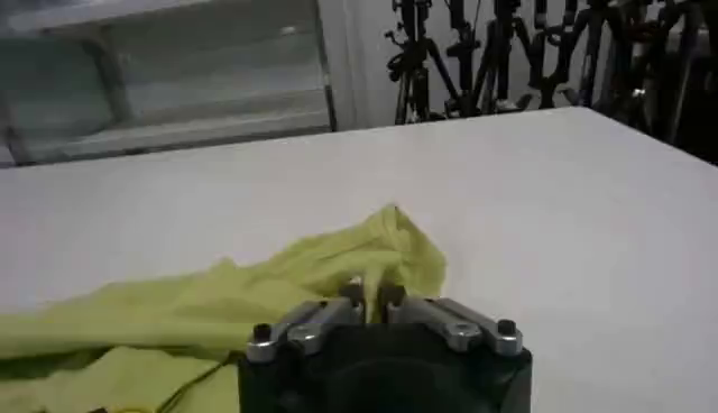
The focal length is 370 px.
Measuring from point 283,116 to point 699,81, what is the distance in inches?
46.10

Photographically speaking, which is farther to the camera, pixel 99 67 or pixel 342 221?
pixel 99 67

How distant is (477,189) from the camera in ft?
1.243

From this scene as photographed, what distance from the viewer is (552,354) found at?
194mm

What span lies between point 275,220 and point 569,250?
0.861 feet

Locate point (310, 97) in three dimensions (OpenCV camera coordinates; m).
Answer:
(-0.186, -0.408, 1.302)

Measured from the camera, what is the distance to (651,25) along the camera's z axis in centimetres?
102.7

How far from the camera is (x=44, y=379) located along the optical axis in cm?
22.6

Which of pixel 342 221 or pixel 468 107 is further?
pixel 468 107

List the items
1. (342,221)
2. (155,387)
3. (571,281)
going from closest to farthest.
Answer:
(155,387)
(571,281)
(342,221)

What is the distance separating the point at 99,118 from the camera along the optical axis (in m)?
1.374

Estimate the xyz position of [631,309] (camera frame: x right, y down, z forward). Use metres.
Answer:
(0.155, 0.055, 0.213)

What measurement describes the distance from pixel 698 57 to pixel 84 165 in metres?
1.515

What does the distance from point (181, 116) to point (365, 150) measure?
1.058 metres

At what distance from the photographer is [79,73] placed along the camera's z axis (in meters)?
1.309

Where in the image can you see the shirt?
(370,264)

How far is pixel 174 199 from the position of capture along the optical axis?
1.533 ft

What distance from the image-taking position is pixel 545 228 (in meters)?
0.299
